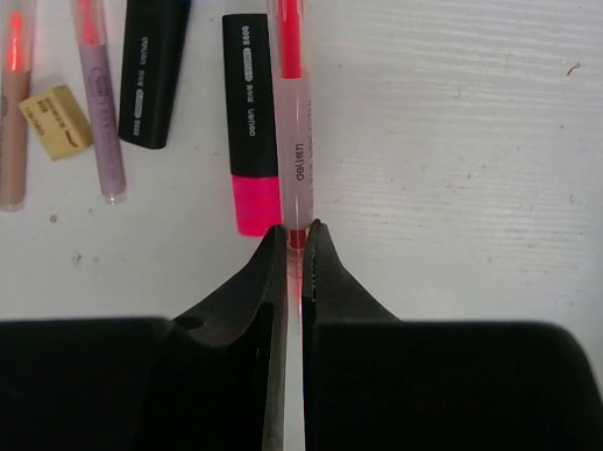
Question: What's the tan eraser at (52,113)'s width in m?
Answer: 0.024 m

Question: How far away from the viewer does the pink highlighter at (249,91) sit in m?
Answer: 0.203 m

